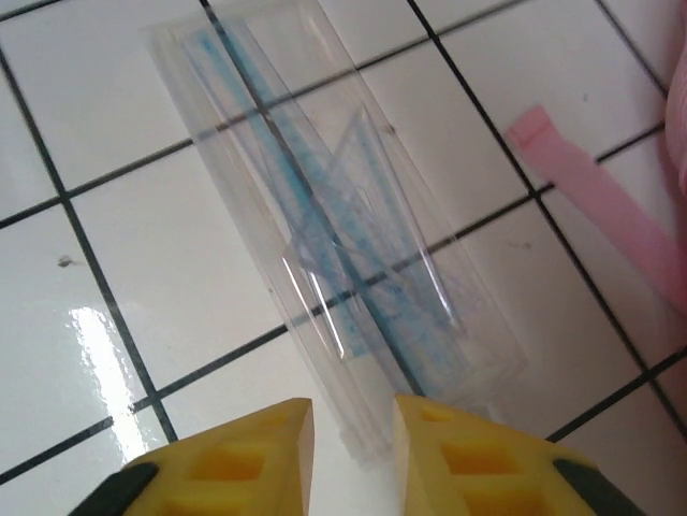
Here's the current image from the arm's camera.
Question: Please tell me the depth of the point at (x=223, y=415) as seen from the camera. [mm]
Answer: About 177 millimeters

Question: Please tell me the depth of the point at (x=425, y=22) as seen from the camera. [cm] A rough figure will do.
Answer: About 23 centimeters

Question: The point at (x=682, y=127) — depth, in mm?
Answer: About 197 millimeters

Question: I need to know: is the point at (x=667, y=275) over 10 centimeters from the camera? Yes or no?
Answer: Yes

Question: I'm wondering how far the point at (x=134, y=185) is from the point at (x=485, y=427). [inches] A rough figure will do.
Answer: About 7 inches

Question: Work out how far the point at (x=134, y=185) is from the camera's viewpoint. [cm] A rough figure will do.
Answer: About 19 centimeters

